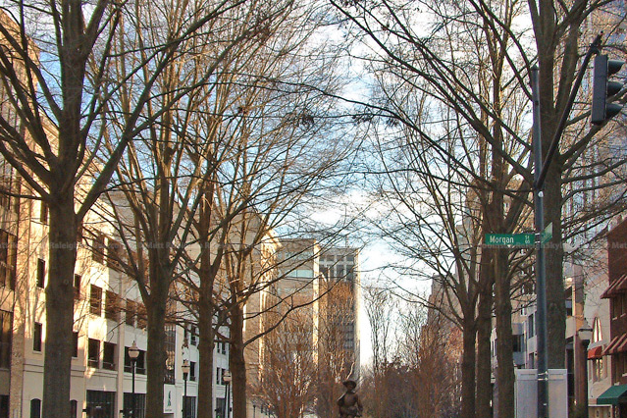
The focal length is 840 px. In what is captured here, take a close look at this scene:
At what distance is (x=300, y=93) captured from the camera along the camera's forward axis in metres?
20.5

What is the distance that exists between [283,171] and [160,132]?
14.3 ft

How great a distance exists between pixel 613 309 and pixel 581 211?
27960mm

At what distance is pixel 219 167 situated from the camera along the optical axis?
89.7 ft

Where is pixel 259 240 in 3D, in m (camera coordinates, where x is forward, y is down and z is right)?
(32.07, 1.21, -2.02)

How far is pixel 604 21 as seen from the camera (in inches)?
975

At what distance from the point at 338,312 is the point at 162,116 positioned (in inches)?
1259

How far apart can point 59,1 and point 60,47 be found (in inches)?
60.7

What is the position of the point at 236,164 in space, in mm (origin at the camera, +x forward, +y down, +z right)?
(28744, -1488, -2554)

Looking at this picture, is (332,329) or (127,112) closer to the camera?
(127,112)

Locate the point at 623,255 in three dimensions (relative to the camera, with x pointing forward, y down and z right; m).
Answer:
(48.80, 2.74, 18.36)

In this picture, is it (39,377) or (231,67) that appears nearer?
(231,67)

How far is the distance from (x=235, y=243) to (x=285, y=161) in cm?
807

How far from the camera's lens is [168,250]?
1065 inches

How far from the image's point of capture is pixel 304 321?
56.3 meters

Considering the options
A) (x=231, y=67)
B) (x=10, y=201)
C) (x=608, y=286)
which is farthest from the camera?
(x=608, y=286)

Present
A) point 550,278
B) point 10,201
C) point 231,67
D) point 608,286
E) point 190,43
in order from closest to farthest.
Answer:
point 550,278 < point 190,43 < point 231,67 < point 10,201 < point 608,286

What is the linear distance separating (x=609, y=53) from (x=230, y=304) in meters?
17.0

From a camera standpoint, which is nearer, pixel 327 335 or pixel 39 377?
pixel 39 377

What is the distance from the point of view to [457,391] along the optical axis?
74008mm

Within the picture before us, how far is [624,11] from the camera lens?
21466 mm

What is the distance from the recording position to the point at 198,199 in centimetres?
2614

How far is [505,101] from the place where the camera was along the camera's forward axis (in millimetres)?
26051
